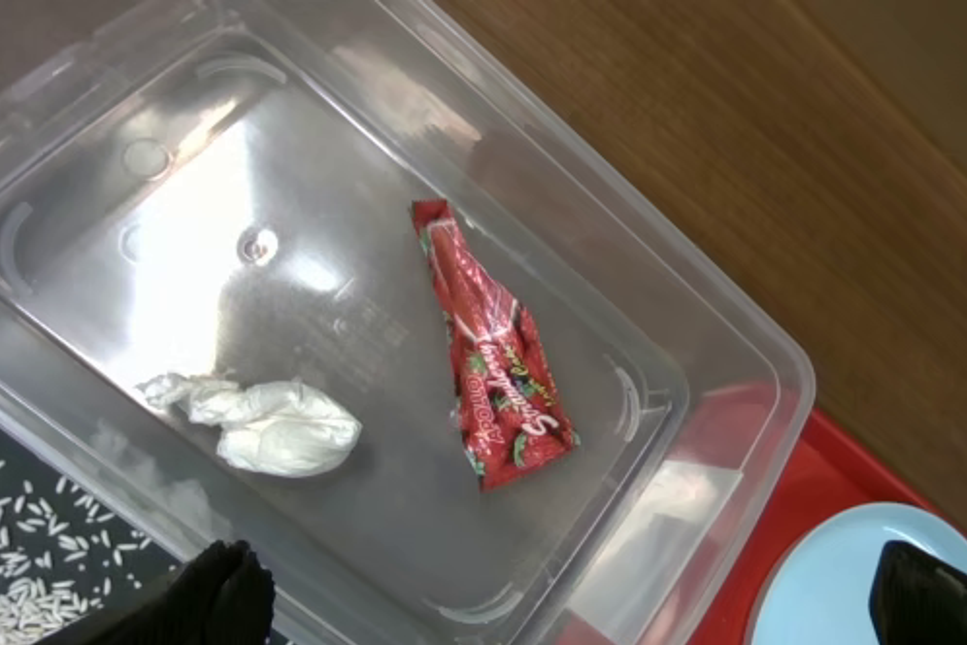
Q1. Along the direction of approach, how far does the red snack wrapper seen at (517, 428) lie ahead of the tips? [centimetres]
A1. Approx. 18.0 centimetres

Q2. How far do the fingertips need to slide left or right to match up with the red snack wrapper? [centimetres]
A2. 2.6 centimetres to the left

Q3. How far should you strafe to line up with the white tissue? [centimetres]
A3. 11.1 centimetres to the left

Q4. How far must you still advance to be level with the white tissue? [centimetres]
A4. Approx. 13.7 centimetres

